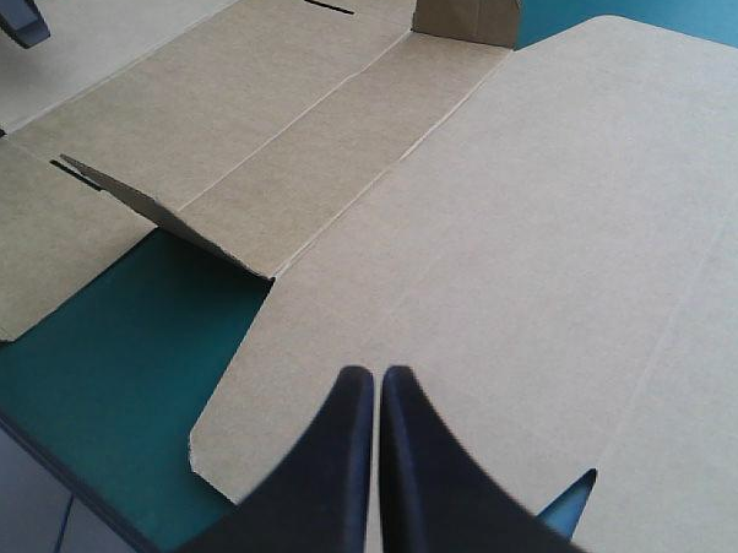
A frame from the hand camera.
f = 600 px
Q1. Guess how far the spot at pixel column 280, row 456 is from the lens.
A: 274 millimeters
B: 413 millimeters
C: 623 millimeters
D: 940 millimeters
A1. A

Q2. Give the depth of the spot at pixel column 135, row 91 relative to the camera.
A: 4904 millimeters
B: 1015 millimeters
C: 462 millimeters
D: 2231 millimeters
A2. C

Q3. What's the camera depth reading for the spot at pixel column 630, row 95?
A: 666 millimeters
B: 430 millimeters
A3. B

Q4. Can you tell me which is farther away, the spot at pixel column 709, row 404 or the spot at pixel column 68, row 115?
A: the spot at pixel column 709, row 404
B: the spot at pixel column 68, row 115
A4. B

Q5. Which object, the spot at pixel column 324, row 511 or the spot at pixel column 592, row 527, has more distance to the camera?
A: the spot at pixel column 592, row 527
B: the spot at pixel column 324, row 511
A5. A

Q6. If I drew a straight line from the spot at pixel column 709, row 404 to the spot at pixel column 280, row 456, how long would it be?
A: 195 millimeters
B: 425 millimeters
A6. A

